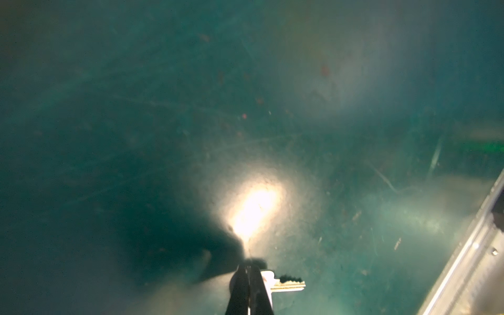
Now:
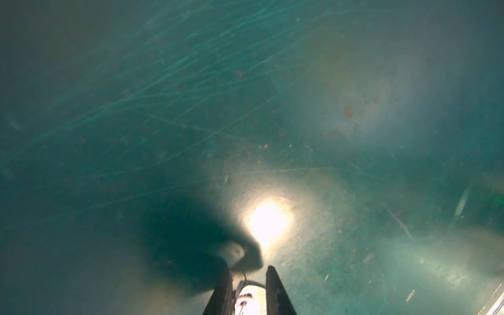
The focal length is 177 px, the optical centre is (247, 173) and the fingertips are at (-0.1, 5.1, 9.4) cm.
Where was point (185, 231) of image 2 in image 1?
[172, 216]
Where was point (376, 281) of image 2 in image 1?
[366, 235]
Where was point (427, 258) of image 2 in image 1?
[410, 208]
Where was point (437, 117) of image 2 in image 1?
[411, 69]
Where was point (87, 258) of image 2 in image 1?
[71, 260]
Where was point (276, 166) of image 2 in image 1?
[258, 136]
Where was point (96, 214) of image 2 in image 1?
[71, 212]
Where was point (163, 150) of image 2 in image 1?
[133, 132]
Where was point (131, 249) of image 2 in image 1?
[118, 243]
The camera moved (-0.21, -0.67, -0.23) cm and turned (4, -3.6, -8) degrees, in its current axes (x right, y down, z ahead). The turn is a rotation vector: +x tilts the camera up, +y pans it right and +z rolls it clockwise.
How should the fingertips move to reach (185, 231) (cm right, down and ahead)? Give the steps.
Same point in image 1: (172, 216)
Lens distortion: small
Without the rotation = (172, 216) rotated by (-4, 3.6, 8) degrees = (178, 218)
Parallax in y = 218 - 231 = -13 px
Pixels from centre = 218 - 173 = 45 px
Depth = (focal length × move down - pixels from centre × move ahead) / parallax = (177 × (-0.67) - 45 × (-0.23)) / (-13) = (-118.59 - (-10.35)) / (-13) = -108.24 / (-13) = 8.3 cm
Right of the camera ≈ -3.0 cm
Down from the camera ≈ 2.6 cm
From the fingertips = (right, down, depth) - fingertips = (-3.0, 2.6, 8.3) - (-0.1, 5.1, 9.4) = (-2.9, -2.5, -1.1) cm
If I closed now, would that point be between the fingertips? no
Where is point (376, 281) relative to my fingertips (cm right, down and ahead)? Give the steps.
Same point in image 1: (366, 235)
Lens distortion: small, but non-square pixels can throw off triangulation
Depth by eye ≈ 13.5 cm
Right of the camera ≈ 9.9 cm
Down from the camera ≈ 7.6 cm
From the fingertips = (right, down, depth) - fingertips = (9.9, 7.6, 13.5) - (-0.1, 5.1, 9.4) = (10.0, 2.5, 4.1) cm
If I closed now, would that point be between the fingertips? no
